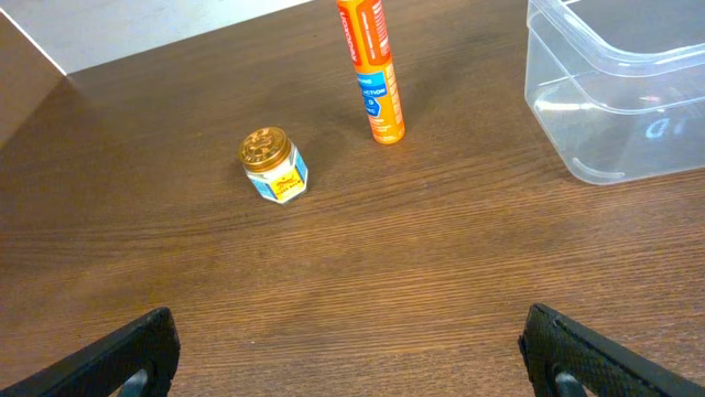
Input: how much further forward from the gripper tips to the small gold-lidded jar near (271, 165)
(A) 9.2 cm
(B) 33.5 cm
(C) 63.9 cm
(D) 17.6 cm
Output: (D) 17.6 cm
Input: The orange tube near (369, 72): nearer than 50 cm to the end effector's fingertips?
(A) No
(B) Yes
Output: (B) Yes
Input: Relative to my gripper, is the small gold-lidded jar near (271, 165) on the left or the right?
(A) left
(B) right
Output: (A) left
